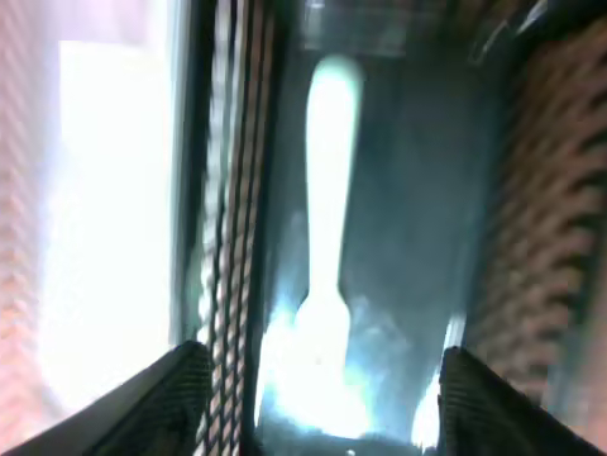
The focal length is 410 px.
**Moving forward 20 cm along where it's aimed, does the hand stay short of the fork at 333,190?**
No

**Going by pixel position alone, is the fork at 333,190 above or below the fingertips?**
Above

